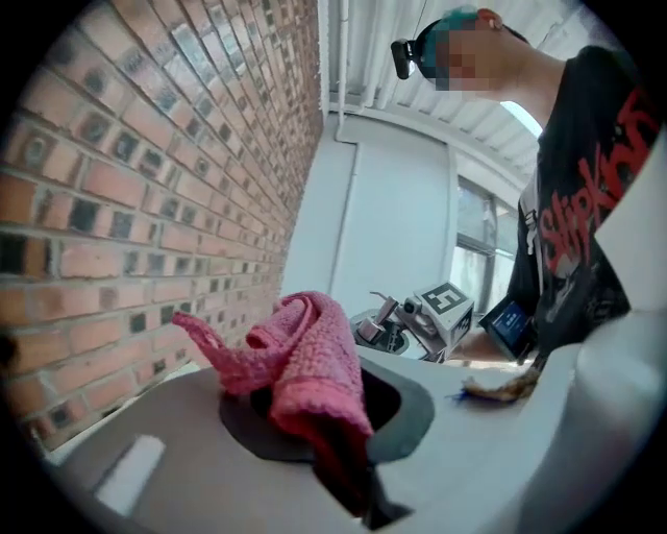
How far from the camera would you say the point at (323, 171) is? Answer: approximately 122cm
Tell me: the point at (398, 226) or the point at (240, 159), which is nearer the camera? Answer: the point at (240, 159)
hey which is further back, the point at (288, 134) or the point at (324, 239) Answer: the point at (324, 239)
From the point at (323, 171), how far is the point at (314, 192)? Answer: approximately 21cm
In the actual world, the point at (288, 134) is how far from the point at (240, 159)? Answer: approximately 41cm
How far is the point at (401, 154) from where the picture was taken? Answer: approximately 123cm
